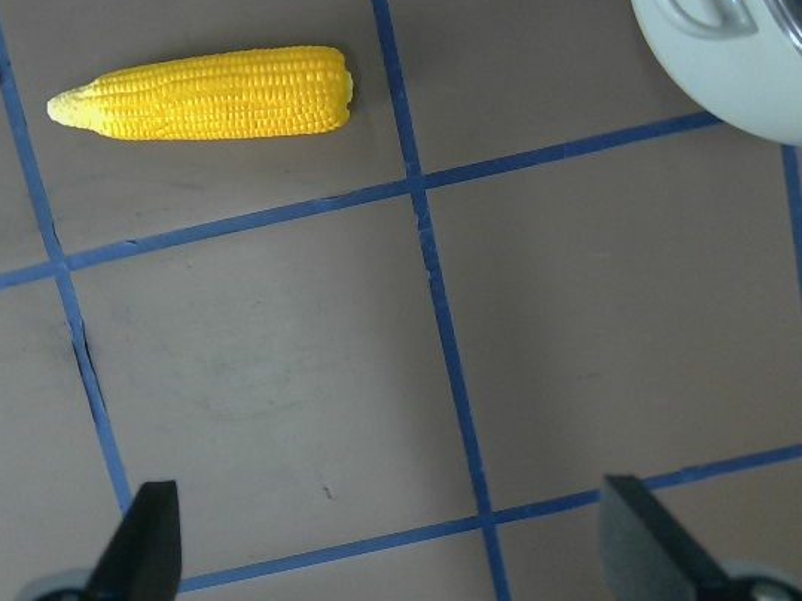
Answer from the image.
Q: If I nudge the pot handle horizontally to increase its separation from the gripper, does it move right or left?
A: right
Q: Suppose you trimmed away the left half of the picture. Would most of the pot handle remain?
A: yes
